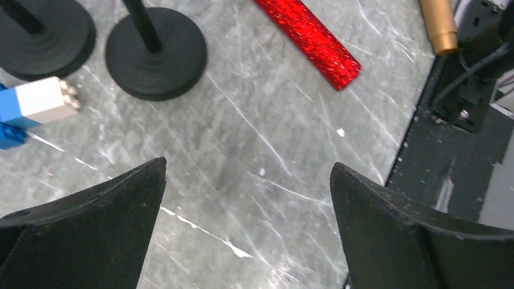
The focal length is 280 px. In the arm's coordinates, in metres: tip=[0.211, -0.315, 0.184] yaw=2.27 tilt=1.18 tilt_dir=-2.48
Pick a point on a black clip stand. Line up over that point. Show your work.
Black clip stand: at (156, 51)
Going straight down, the gripper lands at: (236, 193)
Gap right in the image ≈ -0.096 m
Gap up in the image ≈ 0.151 m
Image right, in the arm's axes = (cos(yaw), sin(yaw)) = (cos(2.27), sin(2.27)) = (-0.644, 0.765)
Image up, in the arm's axes = (-sin(yaw), cos(yaw)) = (-0.765, -0.644)
Move = gap right × image right + gap up × image up = -0.096 × (-0.644, 0.765) + 0.151 × (-0.765, -0.644) = (-0.054, -0.171) m
Goal = tip + move = (0.211, -0.315) + (-0.054, -0.171) = (0.157, -0.486) m
Length of the move = √((-0.054)² + (-0.171)²) = 0.179 m
Lined up already (within 0.02 m)? 0.179 ≥ 0.02, so no
